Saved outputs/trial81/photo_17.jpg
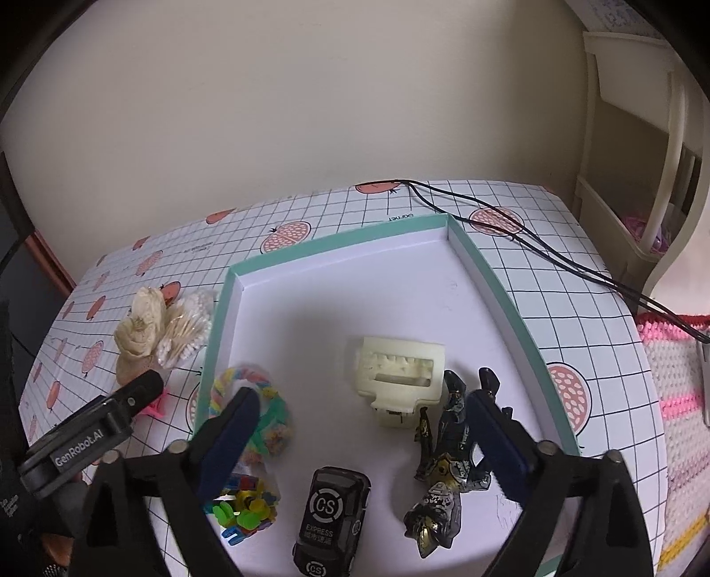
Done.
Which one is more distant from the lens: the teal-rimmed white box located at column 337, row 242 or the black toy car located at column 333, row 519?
The teal-rimmed white box
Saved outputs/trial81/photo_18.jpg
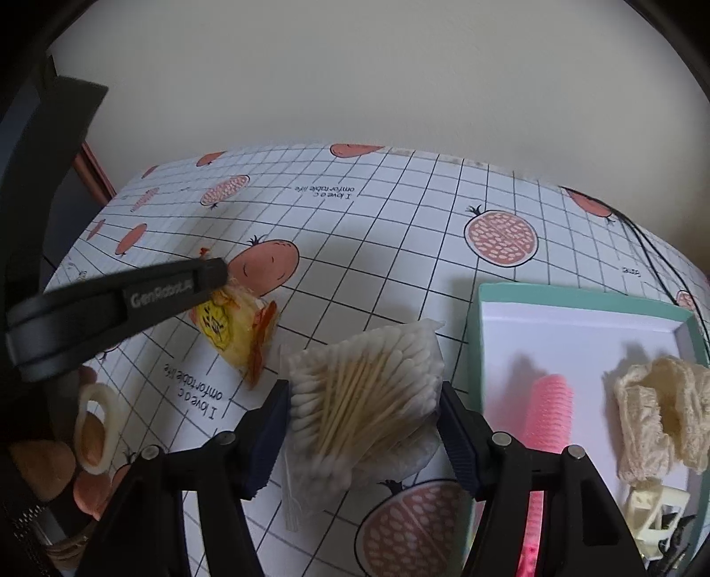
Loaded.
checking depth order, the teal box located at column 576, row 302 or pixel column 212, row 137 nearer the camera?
The teal box located at column 576, row 302
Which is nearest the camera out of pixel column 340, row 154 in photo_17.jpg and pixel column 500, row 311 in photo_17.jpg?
Pixel column 500, row 311 in photo_17.jpg
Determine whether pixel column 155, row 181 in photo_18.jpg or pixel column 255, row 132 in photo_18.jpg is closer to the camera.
Pixel column 255, row 132 in photo_18.jpg
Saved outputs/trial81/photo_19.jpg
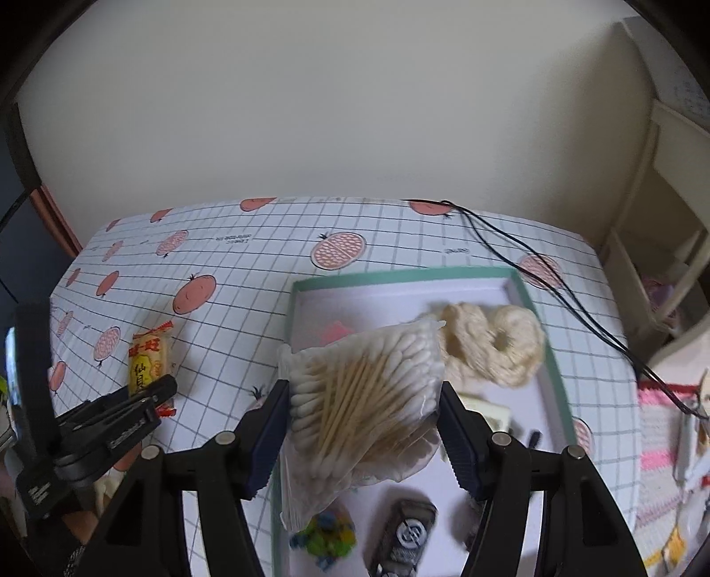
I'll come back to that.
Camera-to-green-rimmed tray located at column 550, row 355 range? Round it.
Roughly 19 cm
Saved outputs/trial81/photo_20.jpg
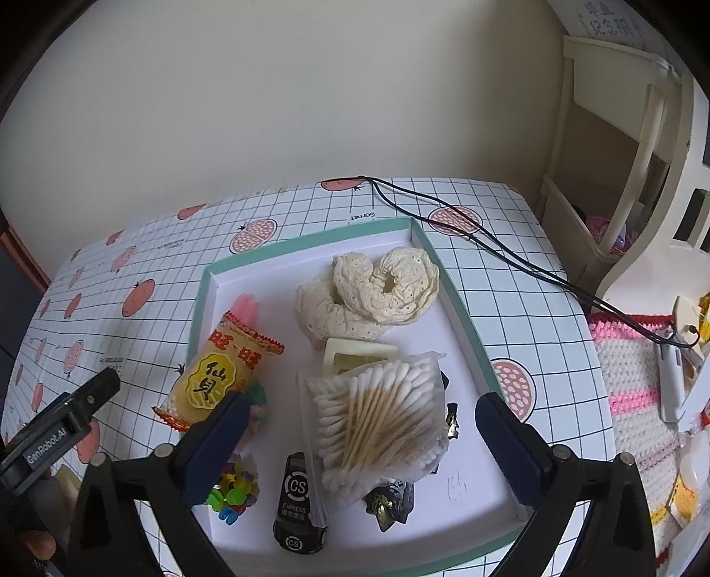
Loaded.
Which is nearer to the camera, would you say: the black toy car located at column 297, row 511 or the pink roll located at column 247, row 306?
The black toy car
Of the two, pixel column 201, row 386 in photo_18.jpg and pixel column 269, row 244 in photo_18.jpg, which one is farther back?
Pixel column 269, row 244 in photo_18.jpg
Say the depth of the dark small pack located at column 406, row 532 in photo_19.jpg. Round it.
Roughly 13 cm
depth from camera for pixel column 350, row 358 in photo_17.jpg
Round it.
Roughly 20 cm
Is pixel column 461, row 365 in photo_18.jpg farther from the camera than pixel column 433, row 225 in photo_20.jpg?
No
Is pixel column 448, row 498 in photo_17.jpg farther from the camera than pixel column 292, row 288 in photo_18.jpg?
No
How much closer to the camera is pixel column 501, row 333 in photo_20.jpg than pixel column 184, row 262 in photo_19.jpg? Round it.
14 cm
